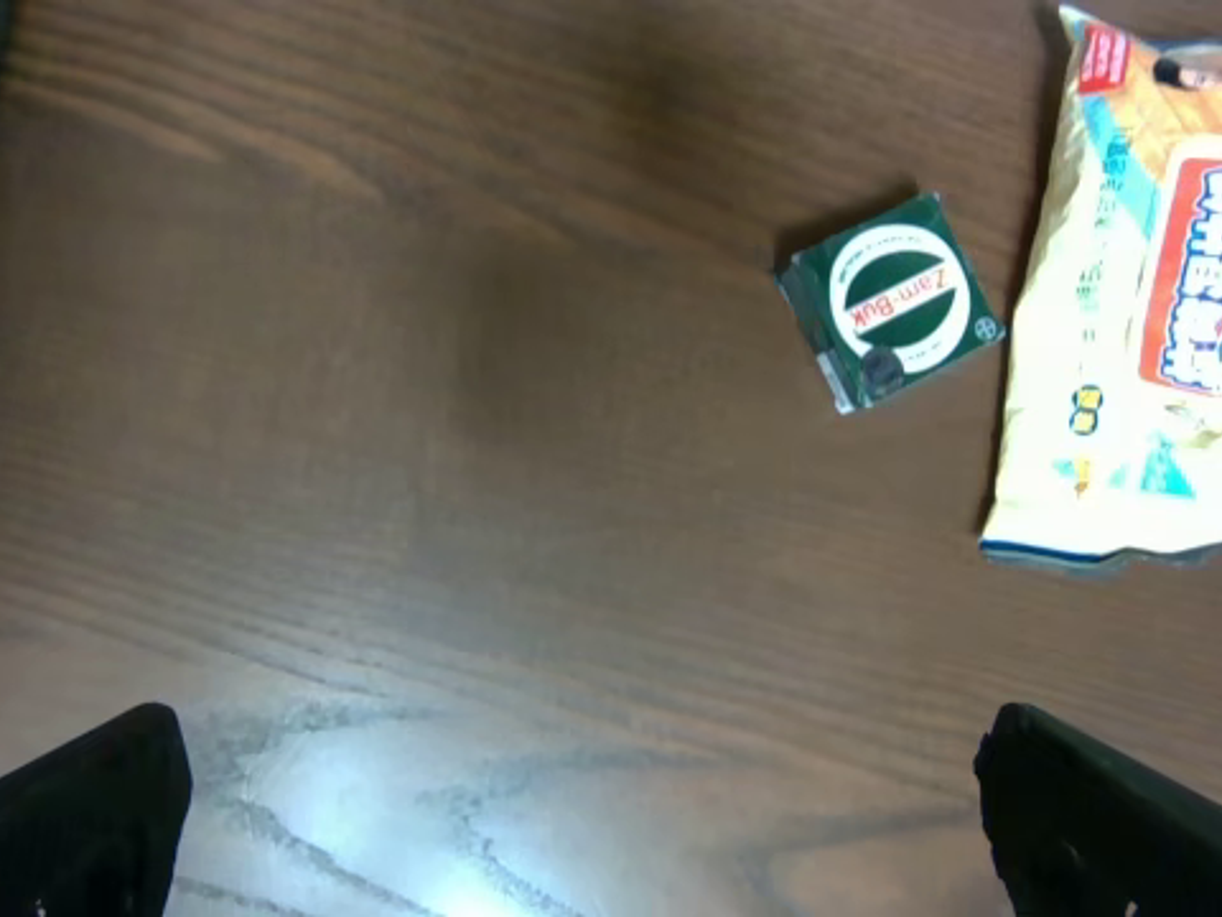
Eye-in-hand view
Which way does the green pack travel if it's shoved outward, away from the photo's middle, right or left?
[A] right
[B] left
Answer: [A]
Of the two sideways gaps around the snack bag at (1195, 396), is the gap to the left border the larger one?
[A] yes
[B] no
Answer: [A]
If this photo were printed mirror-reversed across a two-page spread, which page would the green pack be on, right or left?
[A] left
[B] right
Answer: [A]
